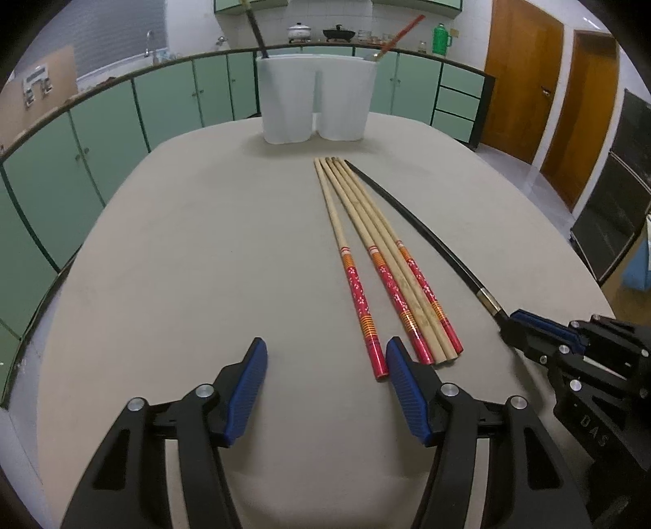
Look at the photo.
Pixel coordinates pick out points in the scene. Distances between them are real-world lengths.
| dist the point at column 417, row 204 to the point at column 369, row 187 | 4.9 centimetres. |
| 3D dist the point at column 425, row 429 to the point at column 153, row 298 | 17.0 centimetres. |
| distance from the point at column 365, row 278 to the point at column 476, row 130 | 230.2 centimetres. |
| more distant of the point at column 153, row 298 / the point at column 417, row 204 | The point at column 417, row 204. |
